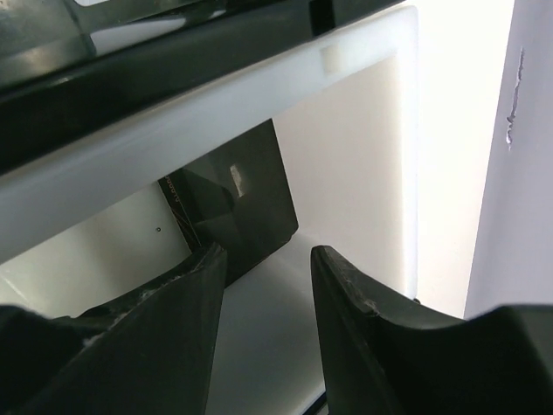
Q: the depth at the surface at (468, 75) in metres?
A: 0.276 meters
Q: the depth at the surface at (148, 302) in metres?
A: 0.075 meters
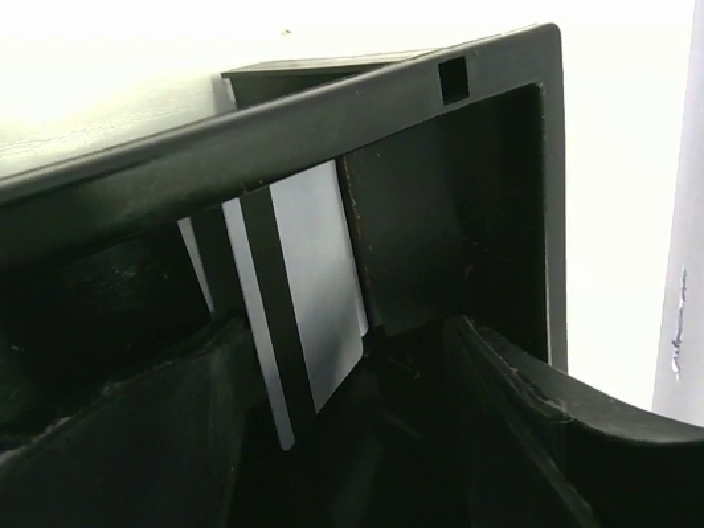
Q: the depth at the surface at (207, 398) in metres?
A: 0.096 meters
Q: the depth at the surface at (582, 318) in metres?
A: 0.311 meters
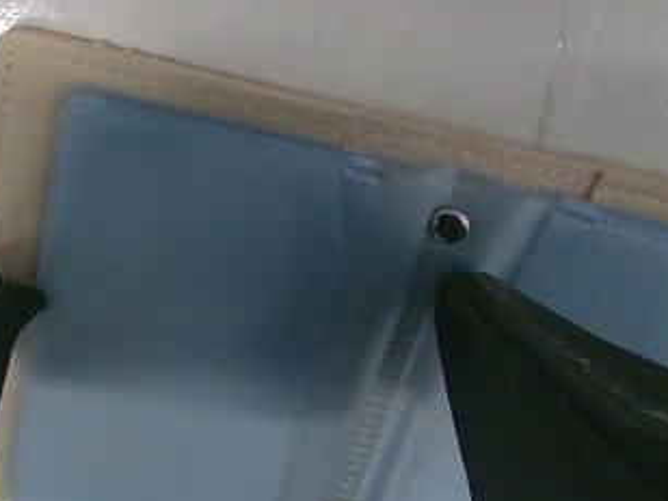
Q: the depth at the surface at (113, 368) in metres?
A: 0.157 meters
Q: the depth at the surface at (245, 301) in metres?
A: 0.151 meters
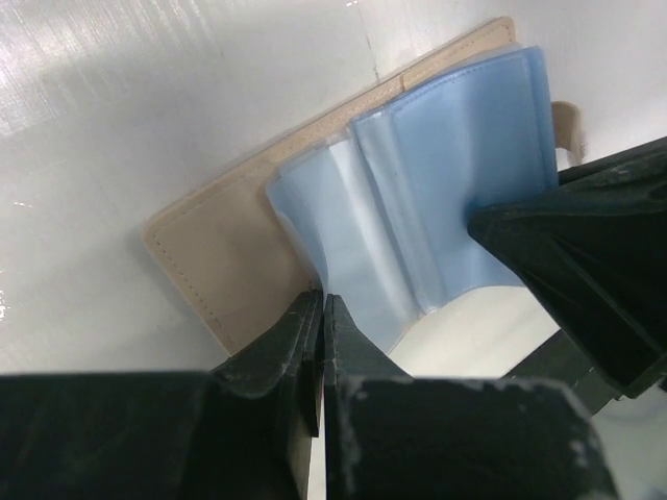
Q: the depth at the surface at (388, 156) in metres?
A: 0.149 meters
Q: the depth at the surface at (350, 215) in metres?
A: 0.150 meters
